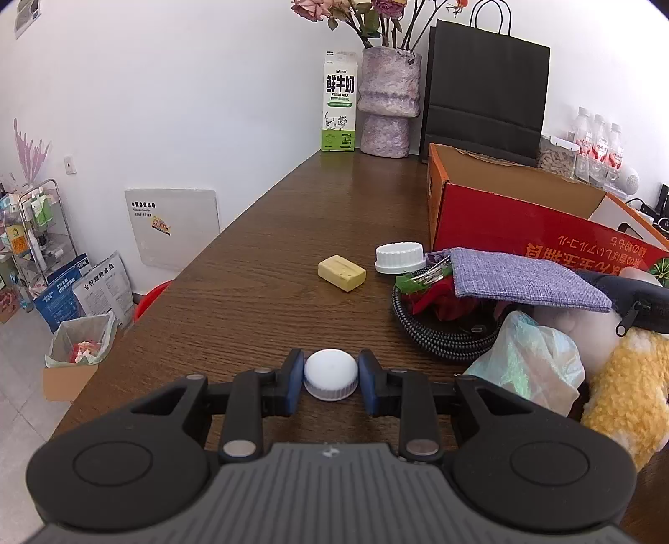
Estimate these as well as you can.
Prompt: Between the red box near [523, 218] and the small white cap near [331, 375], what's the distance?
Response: 19.8 cm

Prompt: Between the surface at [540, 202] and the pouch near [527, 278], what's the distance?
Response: 36.7 cm

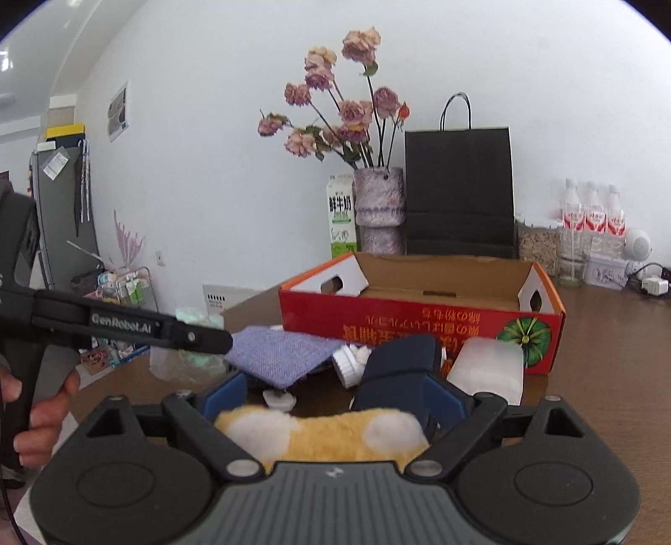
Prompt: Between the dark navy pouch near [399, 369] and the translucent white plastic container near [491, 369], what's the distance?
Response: 7.8 cm

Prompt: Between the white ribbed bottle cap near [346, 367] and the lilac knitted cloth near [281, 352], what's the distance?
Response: 6.3 cm

